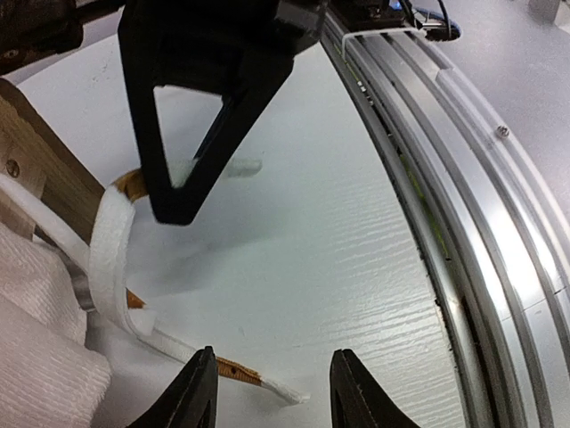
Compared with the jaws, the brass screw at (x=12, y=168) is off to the left.
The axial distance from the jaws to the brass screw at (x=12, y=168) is 0.052 m.
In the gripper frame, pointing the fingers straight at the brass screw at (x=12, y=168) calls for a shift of 0.138 m left and 0.057 m up.
